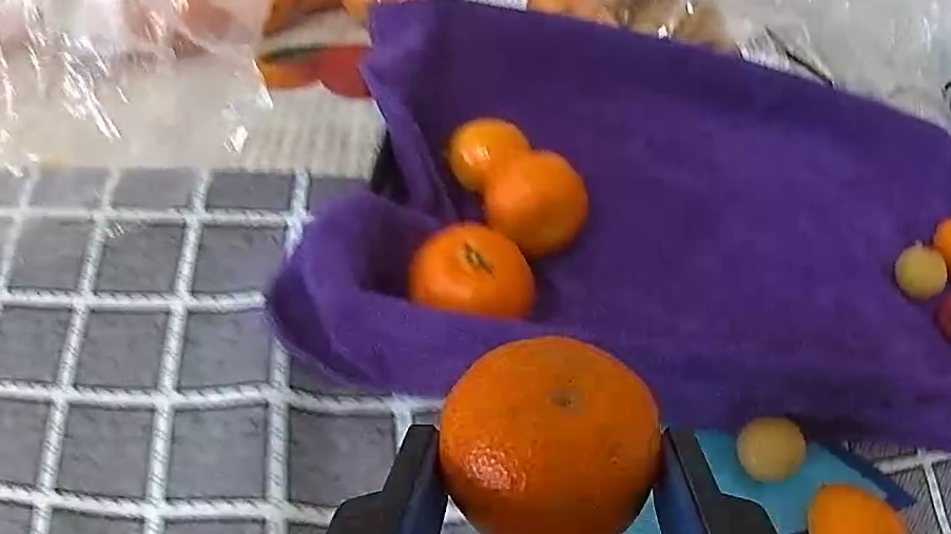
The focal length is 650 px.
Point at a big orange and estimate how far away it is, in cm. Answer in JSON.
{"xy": [550, 429], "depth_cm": 10.1}
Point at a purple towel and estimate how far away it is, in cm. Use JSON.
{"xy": [756, 205], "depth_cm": 30.7}
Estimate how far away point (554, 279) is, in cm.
25.0
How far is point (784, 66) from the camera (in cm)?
36.5
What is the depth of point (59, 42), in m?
0.23
